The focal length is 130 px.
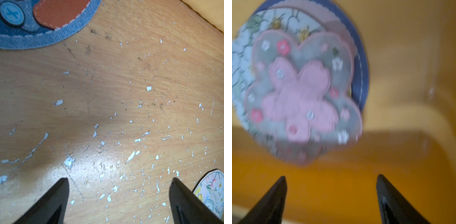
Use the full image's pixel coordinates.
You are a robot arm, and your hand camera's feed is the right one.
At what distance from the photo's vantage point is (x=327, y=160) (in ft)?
0.557

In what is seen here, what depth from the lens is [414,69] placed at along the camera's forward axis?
0.428ft

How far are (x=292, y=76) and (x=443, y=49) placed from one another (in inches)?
5.92

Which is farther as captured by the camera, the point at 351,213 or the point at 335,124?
the point at 335,124

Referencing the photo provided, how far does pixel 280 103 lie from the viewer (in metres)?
0.155

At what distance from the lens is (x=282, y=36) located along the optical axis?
134 millimetres

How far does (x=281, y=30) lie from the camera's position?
133mm

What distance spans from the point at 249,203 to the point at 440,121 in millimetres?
214

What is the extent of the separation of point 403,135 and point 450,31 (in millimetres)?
96

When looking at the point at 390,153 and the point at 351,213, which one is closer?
the point at 351,213

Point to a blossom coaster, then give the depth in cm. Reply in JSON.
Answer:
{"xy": [302, 97], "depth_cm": 14.8}

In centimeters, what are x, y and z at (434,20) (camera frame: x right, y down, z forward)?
(7.6, -7.4, 11.9)

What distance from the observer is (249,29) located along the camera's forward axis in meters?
0.139

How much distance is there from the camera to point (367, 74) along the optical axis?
136 millimetres

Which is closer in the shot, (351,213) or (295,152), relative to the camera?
(351,213)

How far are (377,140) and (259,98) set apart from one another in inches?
6.37

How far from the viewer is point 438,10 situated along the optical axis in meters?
0.117

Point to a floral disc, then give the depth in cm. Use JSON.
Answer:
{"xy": [238, 67], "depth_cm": 15.3}

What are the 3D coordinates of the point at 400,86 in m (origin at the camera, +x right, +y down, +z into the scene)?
(0.056, -0.024, 0.136)
